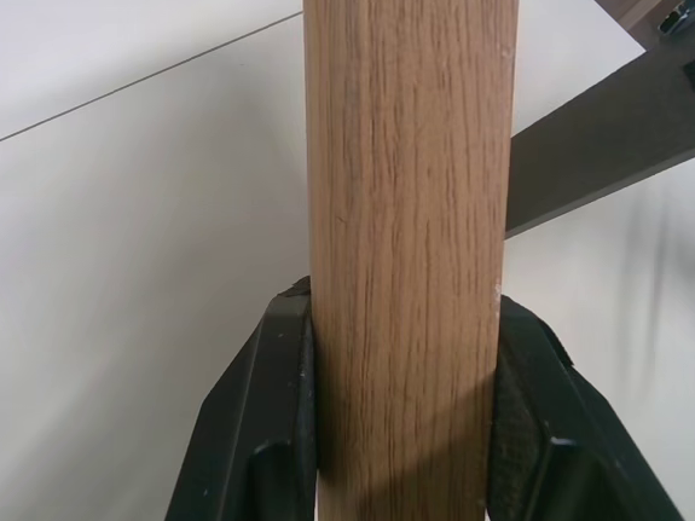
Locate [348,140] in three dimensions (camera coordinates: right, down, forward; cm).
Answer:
(0.0, -1.8, 7.0)

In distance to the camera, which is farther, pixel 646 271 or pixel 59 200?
pixel 646 271

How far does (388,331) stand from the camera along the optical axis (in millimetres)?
69

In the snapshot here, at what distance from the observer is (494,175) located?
7.0 centimetres

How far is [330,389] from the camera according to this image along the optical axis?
73 mm

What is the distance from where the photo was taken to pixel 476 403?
0.071 meters

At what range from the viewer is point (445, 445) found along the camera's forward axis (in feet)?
0.236

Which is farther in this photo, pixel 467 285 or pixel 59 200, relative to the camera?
pixel 59 200

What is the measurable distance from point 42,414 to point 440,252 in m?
0.135

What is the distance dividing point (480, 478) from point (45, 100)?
19.9cm

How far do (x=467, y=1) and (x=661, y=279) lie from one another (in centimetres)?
30.0

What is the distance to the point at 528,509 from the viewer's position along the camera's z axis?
0.199 feet

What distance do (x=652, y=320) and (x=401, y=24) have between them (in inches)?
11.02

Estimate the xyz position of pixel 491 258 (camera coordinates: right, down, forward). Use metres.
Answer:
(0.021, 0.000, 0.070)

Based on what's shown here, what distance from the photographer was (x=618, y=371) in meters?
0.247

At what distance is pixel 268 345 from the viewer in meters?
0.070

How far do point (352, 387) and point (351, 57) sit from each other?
48 millimetres

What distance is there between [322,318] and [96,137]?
0.525ft

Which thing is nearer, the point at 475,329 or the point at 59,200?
the point at 475,329

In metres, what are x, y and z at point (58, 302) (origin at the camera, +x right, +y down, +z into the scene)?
(-0.096, 0.014, 0.157)

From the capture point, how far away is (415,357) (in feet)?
0.226

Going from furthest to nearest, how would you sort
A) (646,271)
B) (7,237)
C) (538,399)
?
(646,271) → (7,237) → (538,399)

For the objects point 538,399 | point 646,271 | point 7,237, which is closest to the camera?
point 538,399
